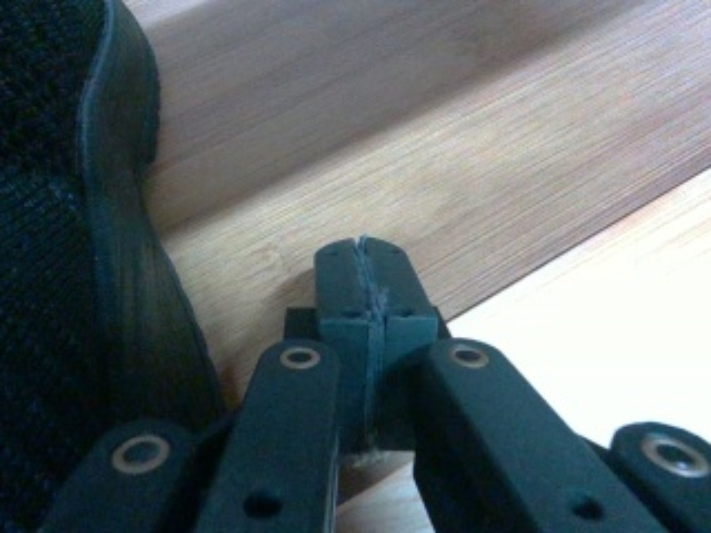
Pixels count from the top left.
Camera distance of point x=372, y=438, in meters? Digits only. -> 0.085
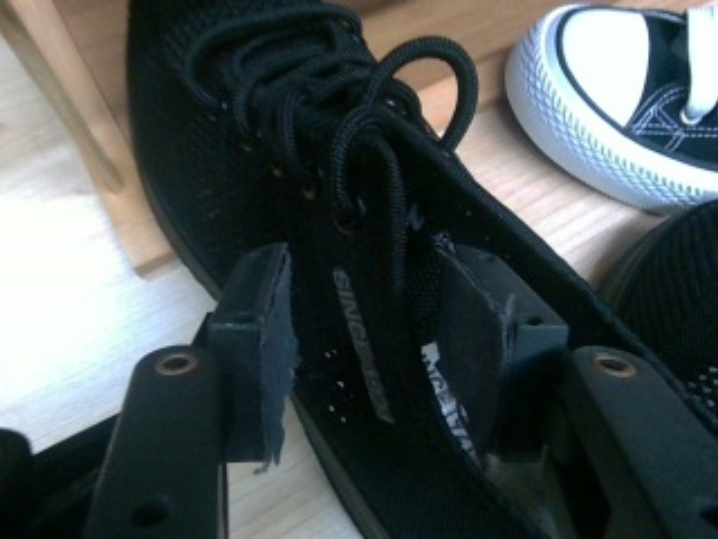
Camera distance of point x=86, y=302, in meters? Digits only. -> 0.195
